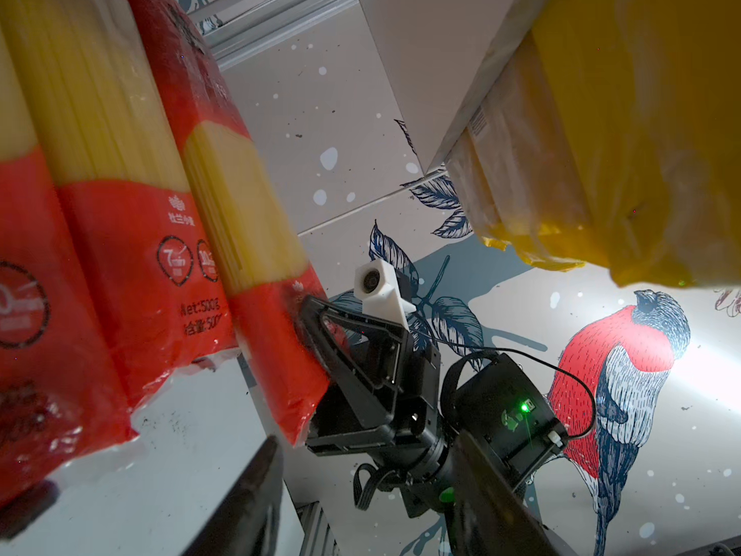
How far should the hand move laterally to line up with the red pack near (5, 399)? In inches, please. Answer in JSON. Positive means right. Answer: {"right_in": -3.2}
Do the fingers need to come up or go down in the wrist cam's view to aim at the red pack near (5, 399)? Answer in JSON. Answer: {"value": "up"}
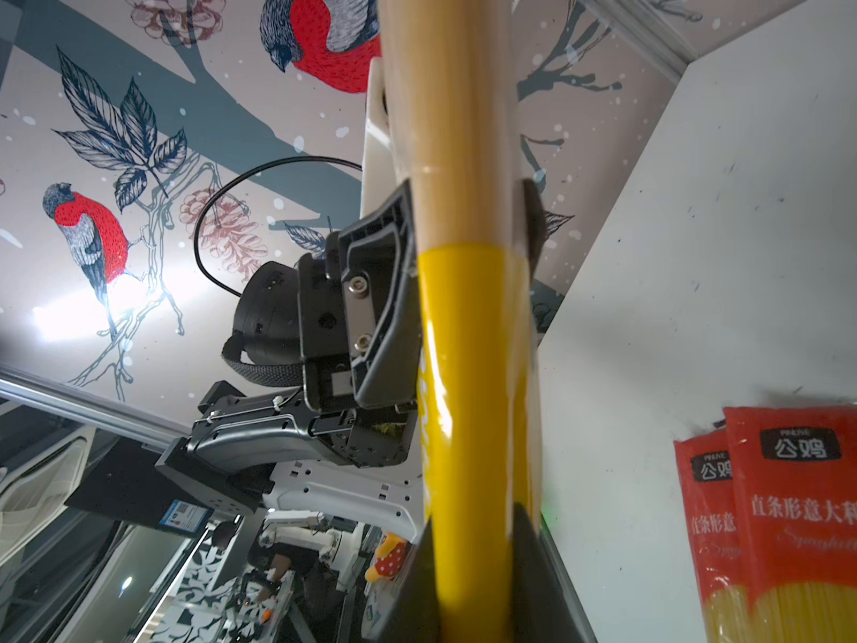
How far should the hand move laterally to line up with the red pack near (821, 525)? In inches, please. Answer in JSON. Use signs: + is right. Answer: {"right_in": 8.2}
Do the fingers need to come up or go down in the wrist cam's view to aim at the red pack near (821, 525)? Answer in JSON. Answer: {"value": "down"}
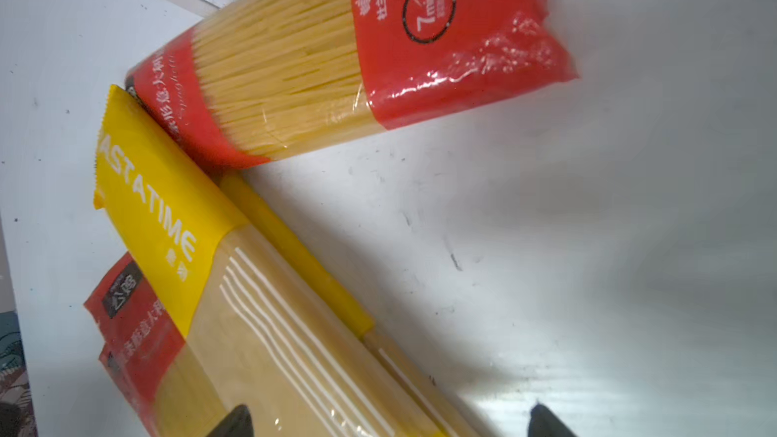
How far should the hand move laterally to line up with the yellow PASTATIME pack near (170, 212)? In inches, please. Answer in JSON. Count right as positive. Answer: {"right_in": -4.8}
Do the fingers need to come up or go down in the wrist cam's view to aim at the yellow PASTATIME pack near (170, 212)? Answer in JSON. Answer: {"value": "up"}
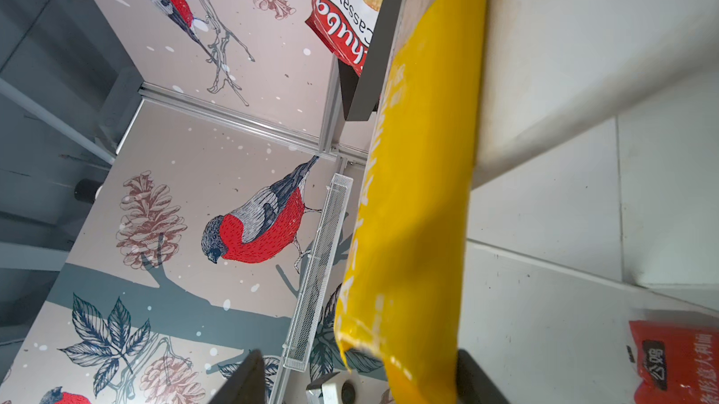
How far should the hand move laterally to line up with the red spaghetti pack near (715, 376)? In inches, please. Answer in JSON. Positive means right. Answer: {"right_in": 11.8}
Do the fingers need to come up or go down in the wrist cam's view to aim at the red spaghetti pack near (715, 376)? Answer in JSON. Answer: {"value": "down"}
